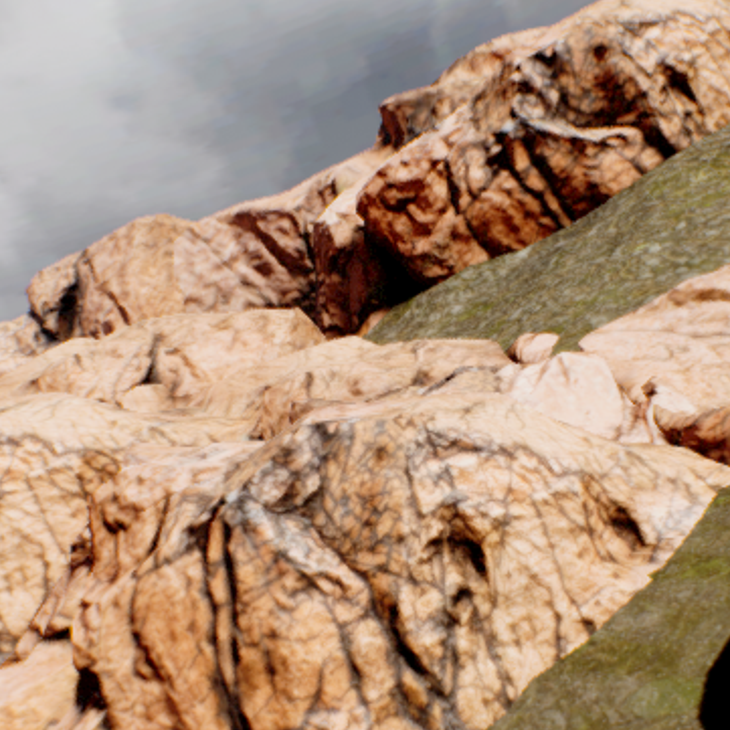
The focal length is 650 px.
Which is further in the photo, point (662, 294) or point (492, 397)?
point (662, 294)

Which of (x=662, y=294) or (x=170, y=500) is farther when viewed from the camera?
(x=662, y=294)

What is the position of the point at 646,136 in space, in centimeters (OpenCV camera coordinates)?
(2159, -1732, 4879)

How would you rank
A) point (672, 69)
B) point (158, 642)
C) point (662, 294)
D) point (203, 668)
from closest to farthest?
point (203, 668) → point (158, 642) → point (662, 294) → point (672, 69)

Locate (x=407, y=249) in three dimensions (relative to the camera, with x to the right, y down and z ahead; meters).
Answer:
(4.04, -9.96, 58.17)

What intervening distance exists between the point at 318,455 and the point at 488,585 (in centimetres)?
560

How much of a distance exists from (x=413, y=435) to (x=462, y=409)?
6.66 feet

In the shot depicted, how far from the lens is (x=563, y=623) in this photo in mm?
14022

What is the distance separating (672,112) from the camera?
48855mm

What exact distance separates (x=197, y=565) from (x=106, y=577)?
14.5 ft

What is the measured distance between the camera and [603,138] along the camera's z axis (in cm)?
4946

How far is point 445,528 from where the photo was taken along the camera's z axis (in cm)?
1460

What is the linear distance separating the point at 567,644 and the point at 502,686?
5.89 feet

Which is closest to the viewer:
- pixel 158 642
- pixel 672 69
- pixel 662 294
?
pixel 158 642

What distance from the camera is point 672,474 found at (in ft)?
55.0

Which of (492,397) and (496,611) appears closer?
(496,611)

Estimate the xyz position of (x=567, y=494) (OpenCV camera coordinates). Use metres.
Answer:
(4.98, 3.18, 15.14)

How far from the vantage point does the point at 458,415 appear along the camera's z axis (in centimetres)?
1675

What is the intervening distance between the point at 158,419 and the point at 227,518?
22434 millimetres

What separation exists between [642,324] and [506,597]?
660 inches

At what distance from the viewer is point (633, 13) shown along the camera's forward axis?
50705 millimetres

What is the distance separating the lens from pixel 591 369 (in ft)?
70.6

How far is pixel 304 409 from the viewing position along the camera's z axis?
96.2ft
